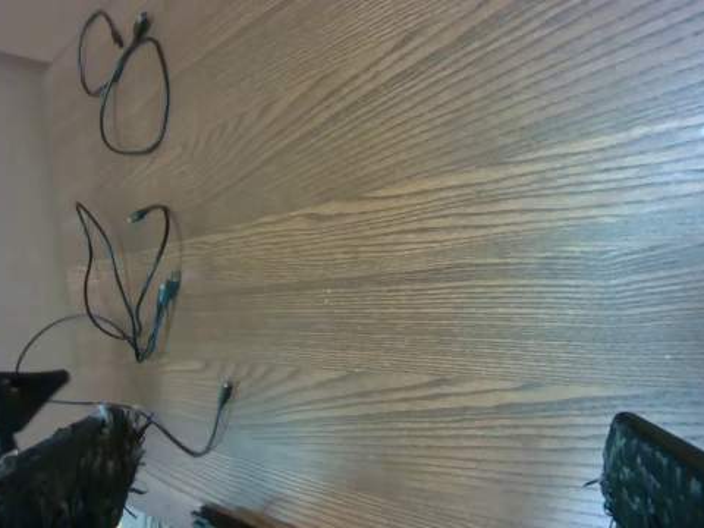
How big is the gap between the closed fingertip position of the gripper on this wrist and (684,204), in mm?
266

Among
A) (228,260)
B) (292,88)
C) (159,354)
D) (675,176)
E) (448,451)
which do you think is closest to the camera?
(675,176)

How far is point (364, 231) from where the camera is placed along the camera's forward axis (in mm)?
433

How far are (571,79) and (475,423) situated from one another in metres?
0.261

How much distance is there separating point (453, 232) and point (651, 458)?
0.300m

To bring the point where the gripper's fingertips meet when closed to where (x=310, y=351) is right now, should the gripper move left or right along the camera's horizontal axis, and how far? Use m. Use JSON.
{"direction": "left", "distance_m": 0.047}

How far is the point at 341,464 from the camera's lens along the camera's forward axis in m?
0.481

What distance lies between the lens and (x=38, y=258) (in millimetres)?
918

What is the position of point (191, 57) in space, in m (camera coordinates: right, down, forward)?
(-0.197, -0.254, 0.594)

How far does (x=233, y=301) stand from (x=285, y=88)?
252mm

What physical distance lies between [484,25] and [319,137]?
184mm

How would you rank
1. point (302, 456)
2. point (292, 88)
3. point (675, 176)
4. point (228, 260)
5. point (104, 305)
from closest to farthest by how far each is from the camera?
1. point (675, 176)
2. point (292, 88)
3. point (302, 456)
4. point (228, 260)
5. point (104, 305)

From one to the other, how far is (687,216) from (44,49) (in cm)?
101.3

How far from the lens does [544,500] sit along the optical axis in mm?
341

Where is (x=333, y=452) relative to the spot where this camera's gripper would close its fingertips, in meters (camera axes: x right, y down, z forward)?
(-0.023, 0.158, 0.391)

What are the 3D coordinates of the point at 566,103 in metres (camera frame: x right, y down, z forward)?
(0.143, -0.107, 0.307)

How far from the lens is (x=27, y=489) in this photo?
0.067m

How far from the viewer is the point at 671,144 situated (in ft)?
0.882

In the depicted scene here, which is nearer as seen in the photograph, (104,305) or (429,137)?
(429,137)

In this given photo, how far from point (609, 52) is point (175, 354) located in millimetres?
628

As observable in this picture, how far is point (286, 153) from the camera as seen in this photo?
494 mm

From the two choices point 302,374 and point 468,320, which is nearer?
point 468,320

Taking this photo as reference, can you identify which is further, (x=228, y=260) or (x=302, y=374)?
(x=228, y=260)

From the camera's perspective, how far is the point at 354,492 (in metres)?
0.472

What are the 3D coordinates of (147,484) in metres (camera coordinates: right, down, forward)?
(-0.330, 0.358, 0.785)

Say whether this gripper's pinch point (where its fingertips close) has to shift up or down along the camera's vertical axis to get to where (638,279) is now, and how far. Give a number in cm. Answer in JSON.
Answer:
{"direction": "up", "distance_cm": 2.5}

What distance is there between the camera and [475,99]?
0.349m
